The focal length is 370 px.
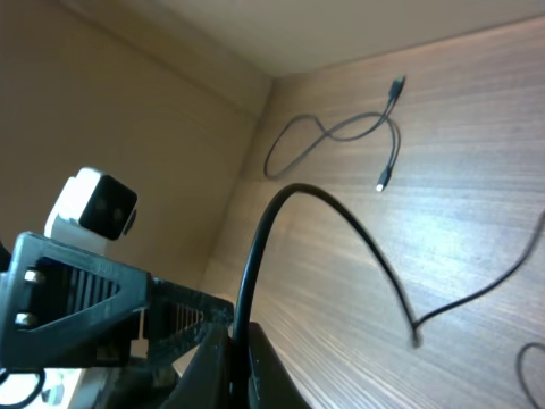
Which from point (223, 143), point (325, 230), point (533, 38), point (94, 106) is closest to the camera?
point (533, 38)

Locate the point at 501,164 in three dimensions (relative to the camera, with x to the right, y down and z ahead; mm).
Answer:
(285, -50, 486)

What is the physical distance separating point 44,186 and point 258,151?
1.621ft

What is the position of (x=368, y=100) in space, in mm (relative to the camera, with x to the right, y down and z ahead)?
(175, -191, 694)

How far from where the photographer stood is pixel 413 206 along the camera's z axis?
1.829 feet

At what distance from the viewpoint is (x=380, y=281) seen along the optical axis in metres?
0.560

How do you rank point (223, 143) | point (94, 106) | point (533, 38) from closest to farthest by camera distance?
point (533, 38)
point (94, 106)
point (223, 143)

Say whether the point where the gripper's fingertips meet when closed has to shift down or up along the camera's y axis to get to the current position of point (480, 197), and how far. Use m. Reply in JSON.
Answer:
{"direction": "up", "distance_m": 0.044}

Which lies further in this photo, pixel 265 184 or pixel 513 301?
pixel 265 184

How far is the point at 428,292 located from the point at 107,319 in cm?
44.2

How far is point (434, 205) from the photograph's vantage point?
536mm

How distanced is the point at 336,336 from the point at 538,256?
289mm

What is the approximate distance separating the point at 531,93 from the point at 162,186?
2.306ft

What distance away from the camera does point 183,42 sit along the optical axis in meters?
0.840

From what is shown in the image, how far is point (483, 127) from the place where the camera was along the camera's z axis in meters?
0.518

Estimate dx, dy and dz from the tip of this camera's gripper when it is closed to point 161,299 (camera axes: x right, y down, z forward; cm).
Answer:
(-7.2, 3.5, 17.0)

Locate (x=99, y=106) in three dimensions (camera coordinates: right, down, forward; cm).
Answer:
(-37.5, -21.3, 76.5)

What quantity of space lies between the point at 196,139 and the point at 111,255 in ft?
1.120

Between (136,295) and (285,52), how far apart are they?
76.5 centimetres

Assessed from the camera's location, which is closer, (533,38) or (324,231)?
(533,38)

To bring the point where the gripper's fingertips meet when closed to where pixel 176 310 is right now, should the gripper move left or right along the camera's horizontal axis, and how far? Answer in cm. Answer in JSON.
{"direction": "left", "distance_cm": 6.0}

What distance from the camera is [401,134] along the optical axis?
61.5 cm

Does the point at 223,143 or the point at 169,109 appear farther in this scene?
the point at 223,143

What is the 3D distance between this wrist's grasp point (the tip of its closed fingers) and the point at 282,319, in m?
0.619

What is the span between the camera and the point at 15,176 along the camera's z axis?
0.699m

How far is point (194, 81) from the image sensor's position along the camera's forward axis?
86.9 cm

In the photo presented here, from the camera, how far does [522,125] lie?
481 mm
